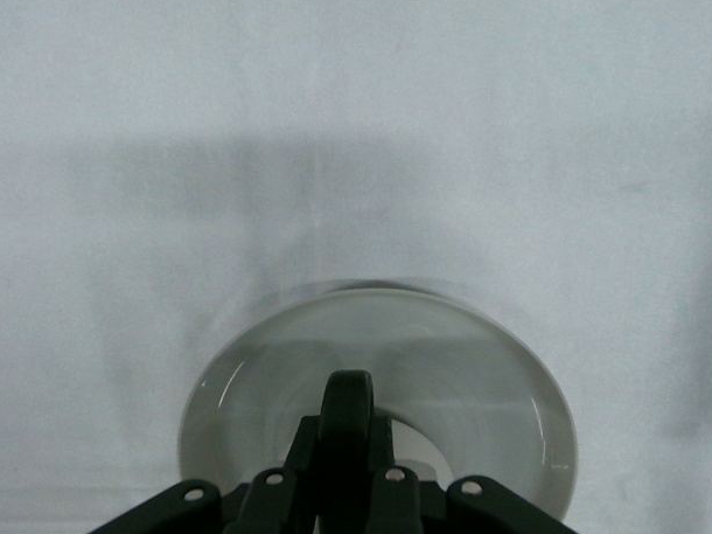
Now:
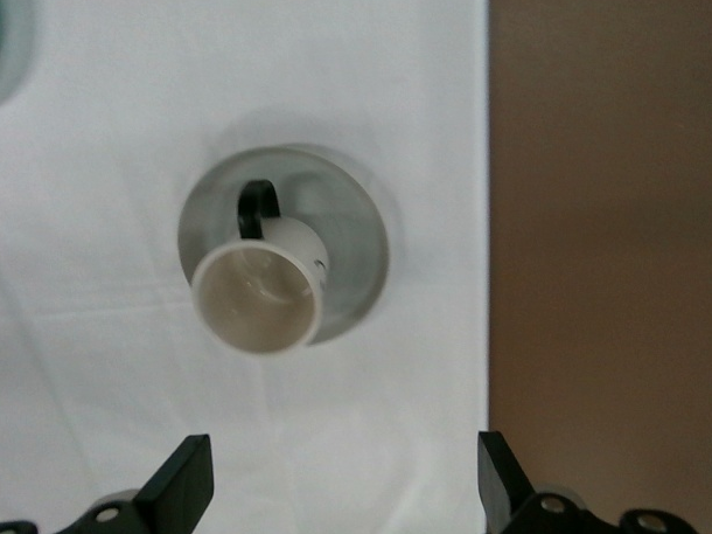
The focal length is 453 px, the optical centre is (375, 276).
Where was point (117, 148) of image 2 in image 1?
[80, 261]
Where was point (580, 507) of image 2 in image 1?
on the gripper
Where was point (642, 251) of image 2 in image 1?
out of view
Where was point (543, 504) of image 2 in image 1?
on the gripper
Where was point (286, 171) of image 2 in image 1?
[397, 333]
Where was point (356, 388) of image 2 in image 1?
out of view
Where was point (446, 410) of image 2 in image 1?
out of view
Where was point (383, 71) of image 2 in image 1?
[611, 175]
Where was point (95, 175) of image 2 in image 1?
[32, 303]
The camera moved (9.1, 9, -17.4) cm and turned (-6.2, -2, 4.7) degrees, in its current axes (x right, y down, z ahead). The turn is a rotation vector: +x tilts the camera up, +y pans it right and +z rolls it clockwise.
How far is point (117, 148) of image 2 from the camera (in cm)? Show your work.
Match in image 1: (80, 261)
Lens distortion: small
Without the rotation = (80, 261) rotated by (6.2, 2, -4.7) degrees = (98, 236)
Parallax in y = 236 - 148 = 88 px
Pixels from centre = 236 - 276 = -40 px
Depth = (focal length · move down - pixels from centre · move ahead) / parallax = (453 · 9 - (-40) · (-17.4)) / 88 = (4077 - 696) / 88 = 3381 / 88 = 38.4 cm
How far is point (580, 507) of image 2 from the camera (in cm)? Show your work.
Match in image 1: it moves with the camera, so can't triangulate
Depth ≈ 10.4 cm
